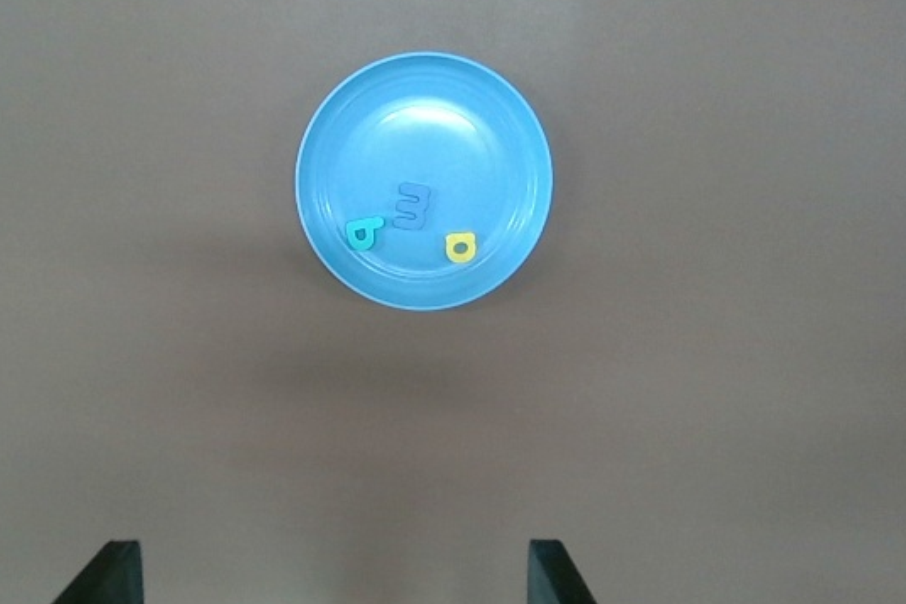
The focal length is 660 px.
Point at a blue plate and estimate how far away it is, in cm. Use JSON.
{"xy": [425, 114], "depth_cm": 50.7}
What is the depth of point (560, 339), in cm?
56.3
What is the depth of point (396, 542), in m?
0.628
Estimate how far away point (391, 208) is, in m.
0.529
